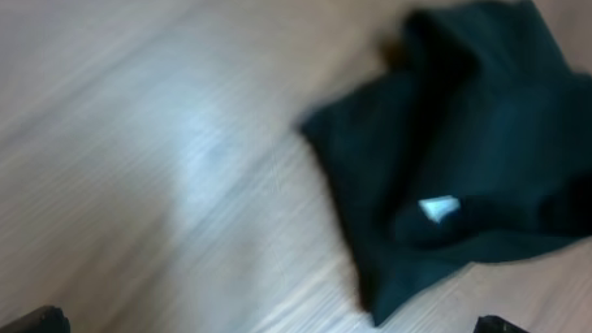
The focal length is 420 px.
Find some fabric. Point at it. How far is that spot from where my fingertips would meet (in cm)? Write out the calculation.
Where the fingertips would meet: pixel (267, 329), depth ~ 9.5 cm
Fabric: pixel (495, 159), depth ~ 25.9 cm
Forward = object depth - fingertip depth = 25.9 - 9.5 = 16.4 cm
Right of the fingertips ~ 13.8 cm
Down from the fingertips ~ -4.7 cm
Straight-line distance = sqrt(forward**2 + right**2 + down**2) = sqrt(16.4**2 + 13.8**2 + (-4.7)**2) = 21.9 cm
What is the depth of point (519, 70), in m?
0.28
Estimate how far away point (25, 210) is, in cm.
27.9
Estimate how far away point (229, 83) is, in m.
0.32
